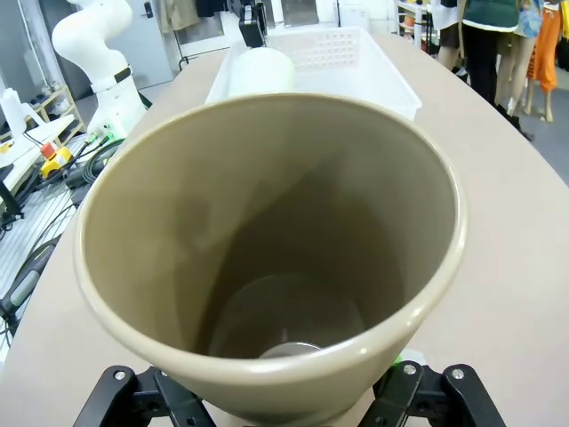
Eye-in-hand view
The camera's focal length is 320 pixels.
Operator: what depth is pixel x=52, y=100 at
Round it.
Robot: The estimated depth of pixel x=52, y=100 from the camera is 238 centimeters.
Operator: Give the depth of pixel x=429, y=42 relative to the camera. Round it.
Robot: The z-distance from the camera to pixel x=429, y=42 is 218 centimeters.
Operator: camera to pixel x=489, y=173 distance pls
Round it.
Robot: Seen from the camera, pixel x=489, y=173 lies at a depth of 30 centimeters.
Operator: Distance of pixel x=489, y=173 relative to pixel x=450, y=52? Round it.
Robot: The segment joining pixel x=450, y=52 and pixel x=489, y=173 has a length of 200 centimeters.
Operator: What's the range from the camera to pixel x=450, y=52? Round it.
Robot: The distance between the lens and pixel x=450, y=52 is 173 centimeters.
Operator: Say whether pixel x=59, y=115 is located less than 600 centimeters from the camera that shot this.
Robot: yes
